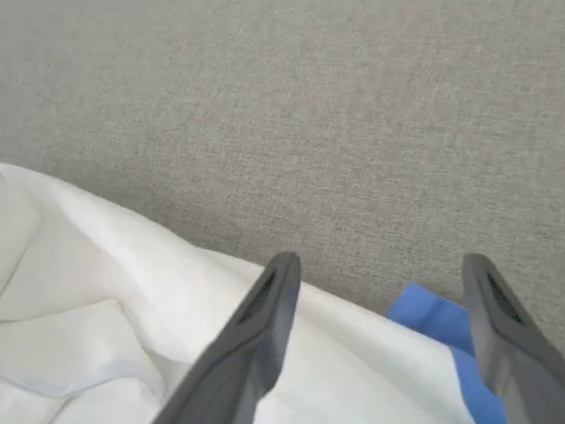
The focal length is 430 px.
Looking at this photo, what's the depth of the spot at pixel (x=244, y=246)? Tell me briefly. The camera is 24.4 cm from the spot at pixel (x=244, y=246).
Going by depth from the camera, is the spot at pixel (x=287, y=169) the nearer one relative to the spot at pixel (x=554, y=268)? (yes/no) no
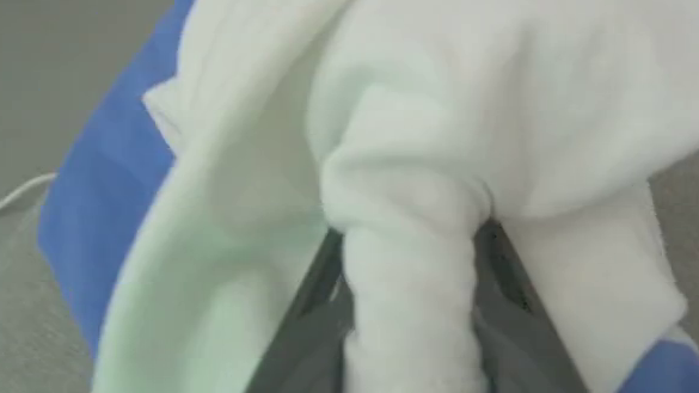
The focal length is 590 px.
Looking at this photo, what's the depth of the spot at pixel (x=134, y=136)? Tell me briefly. The camera is 21.0 cm from the spot at pixel (x=134, y=136).
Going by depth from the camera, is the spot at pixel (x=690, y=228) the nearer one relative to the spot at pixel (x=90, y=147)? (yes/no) yes
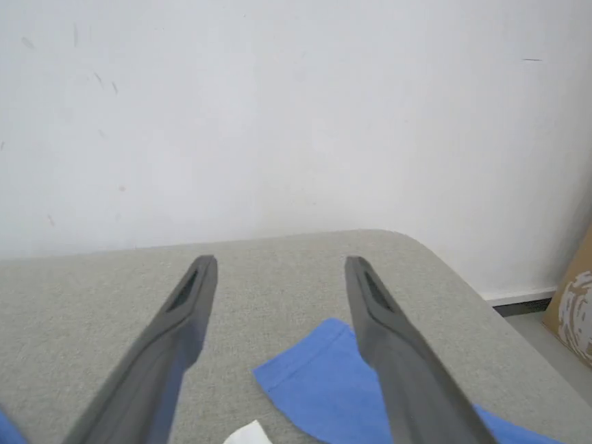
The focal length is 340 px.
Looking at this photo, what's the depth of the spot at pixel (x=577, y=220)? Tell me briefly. The camera is 74.9 cm from the spot at pixel (x=577, y=220).
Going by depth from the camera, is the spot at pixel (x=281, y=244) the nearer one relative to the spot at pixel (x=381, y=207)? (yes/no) yes
